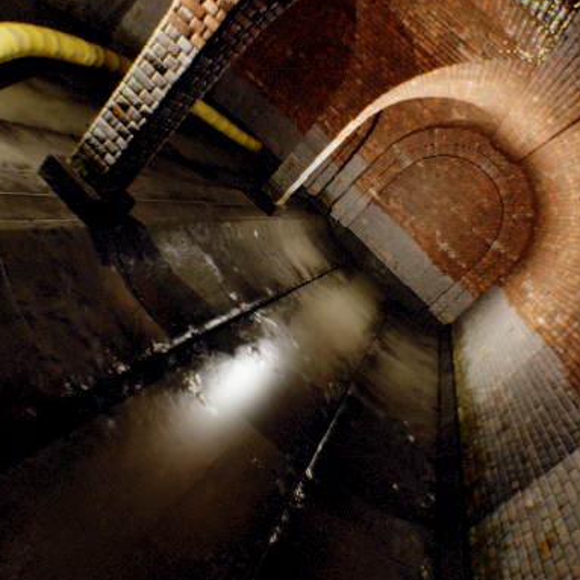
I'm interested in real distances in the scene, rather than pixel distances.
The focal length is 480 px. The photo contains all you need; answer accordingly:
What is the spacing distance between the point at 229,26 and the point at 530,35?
12.5 feet

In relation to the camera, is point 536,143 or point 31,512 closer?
point 31,512

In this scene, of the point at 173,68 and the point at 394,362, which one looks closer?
the point at 173,68

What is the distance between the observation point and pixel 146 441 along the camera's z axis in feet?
12.3

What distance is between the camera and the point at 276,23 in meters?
13.2

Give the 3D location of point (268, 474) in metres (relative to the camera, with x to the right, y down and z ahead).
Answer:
(-0.18, 1.62, 4.47)

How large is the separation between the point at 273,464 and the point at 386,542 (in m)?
1.20

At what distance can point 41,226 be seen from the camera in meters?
3.88

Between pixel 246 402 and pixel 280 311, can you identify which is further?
pixel 280 311

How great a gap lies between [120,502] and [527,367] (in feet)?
17.7

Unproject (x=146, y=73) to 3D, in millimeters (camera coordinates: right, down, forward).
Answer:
(-1230, -1869, 4055)

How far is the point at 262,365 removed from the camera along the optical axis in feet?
19.1

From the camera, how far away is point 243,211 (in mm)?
8105

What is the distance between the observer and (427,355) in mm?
10271

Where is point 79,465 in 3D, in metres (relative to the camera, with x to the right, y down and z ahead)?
(-1.33, 1.10, 3.22)

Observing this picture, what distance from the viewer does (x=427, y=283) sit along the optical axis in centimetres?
1349

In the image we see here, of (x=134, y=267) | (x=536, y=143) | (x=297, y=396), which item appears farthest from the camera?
(x=536, y=143)

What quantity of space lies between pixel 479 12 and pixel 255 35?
3573 millimetres

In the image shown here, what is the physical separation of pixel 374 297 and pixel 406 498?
7675mm

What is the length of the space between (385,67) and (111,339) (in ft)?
20.9

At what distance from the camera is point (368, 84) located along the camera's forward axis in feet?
26.5

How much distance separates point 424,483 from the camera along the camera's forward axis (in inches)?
217

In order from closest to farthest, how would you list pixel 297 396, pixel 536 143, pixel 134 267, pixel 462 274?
pixel 134 267 → pixel 297 396 → pixel 536 143 → pixel 462 274
